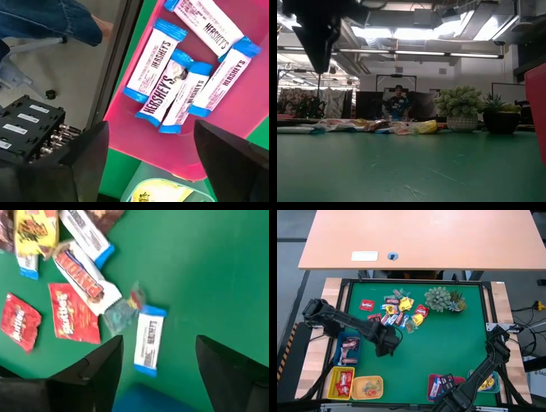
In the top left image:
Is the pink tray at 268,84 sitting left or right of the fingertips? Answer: Confirmed: right.
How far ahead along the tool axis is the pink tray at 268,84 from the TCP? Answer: The pink tray at 268,84 is 60 mm ahead.
